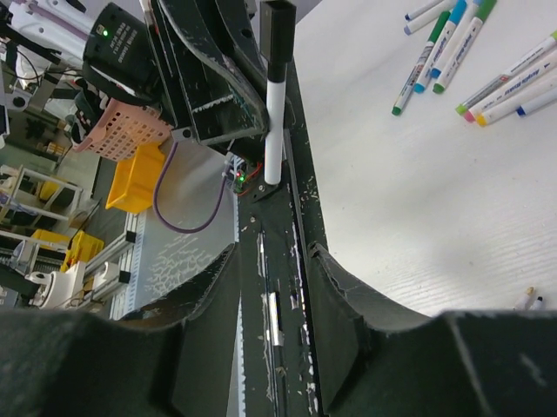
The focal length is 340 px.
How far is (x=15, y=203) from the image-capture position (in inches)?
152.95

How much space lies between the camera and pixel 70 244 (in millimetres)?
3498

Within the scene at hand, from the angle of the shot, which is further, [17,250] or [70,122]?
[17,250]

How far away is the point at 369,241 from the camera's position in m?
0.395

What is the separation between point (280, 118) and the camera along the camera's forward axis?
0.591ft

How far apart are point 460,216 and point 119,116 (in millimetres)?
794

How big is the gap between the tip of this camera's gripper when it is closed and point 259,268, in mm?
357

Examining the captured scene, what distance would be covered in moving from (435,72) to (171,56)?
0.317 metres

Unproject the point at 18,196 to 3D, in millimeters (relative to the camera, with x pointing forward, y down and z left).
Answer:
(4127, -157, 3188)

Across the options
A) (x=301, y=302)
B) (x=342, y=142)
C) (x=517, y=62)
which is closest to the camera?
(x=517, y=62)

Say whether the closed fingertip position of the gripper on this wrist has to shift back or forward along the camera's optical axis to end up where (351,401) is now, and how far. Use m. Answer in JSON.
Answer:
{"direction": "back", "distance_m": 0.080}

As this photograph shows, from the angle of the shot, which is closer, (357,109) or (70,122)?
(357,109)

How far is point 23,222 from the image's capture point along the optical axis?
410.4 cm

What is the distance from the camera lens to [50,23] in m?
0.379

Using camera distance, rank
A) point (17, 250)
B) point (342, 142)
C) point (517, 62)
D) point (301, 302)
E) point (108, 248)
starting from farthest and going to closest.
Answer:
point (17, 250) → point (108, 248) → point (342, 142) → point (301, 302) → point (517, 62)

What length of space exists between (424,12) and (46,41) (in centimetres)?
47.4

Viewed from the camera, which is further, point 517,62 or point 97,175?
point 97,175

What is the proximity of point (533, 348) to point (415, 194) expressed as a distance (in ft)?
1.202

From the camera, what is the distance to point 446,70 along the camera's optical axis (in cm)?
38.9

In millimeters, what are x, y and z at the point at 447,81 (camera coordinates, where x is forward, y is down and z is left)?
(390, -149, -196)

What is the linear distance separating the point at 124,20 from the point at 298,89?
0.367 m

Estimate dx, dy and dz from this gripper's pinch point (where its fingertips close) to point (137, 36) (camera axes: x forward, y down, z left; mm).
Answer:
(129, -160, 114)

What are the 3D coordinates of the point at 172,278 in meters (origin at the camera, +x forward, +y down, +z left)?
(0.664, 0.135, 0.207)

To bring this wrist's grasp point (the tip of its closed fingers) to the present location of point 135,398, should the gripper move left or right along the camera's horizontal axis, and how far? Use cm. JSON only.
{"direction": "left", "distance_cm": 1.8}

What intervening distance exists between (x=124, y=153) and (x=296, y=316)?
742 mm

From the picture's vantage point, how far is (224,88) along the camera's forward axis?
8.37 inches

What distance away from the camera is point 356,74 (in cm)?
50.8
